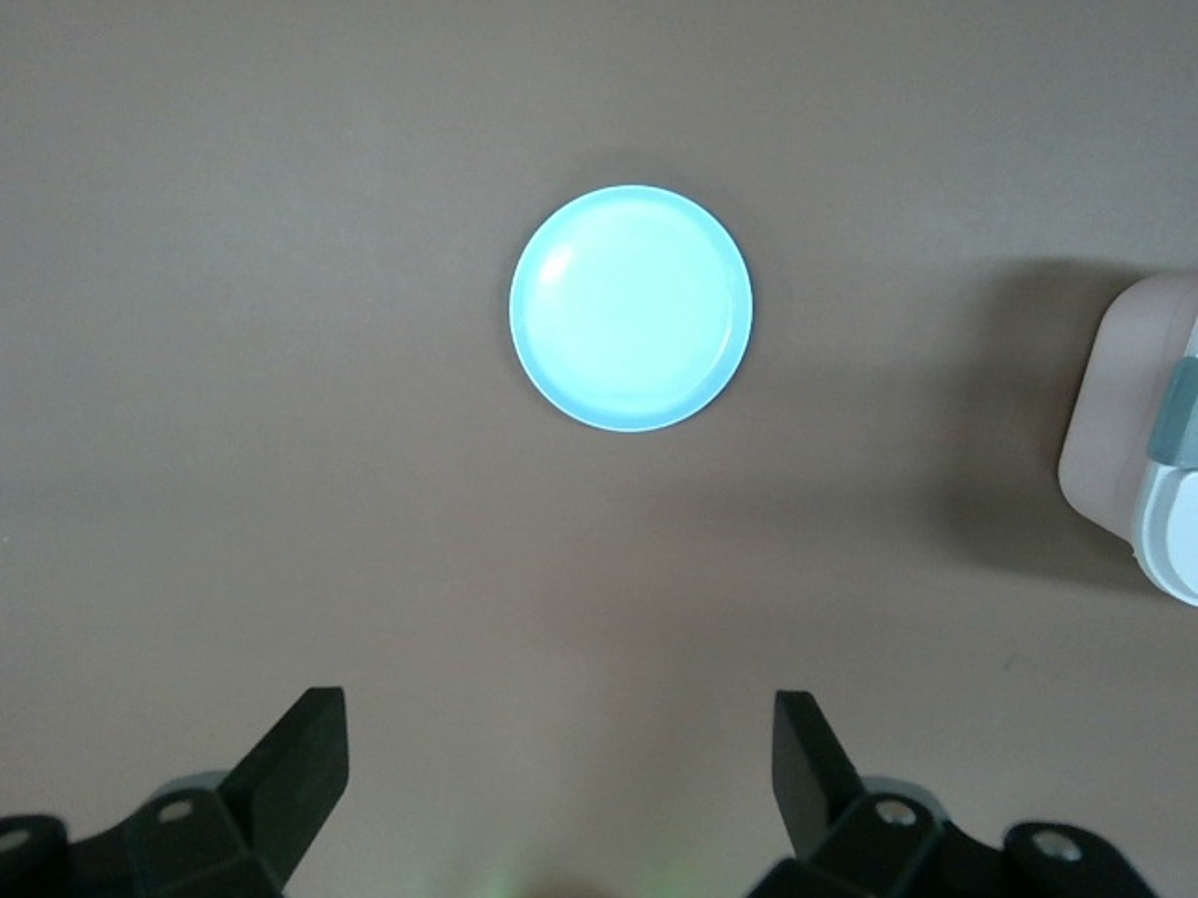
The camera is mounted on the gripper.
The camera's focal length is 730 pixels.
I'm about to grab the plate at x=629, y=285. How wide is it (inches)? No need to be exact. 7in
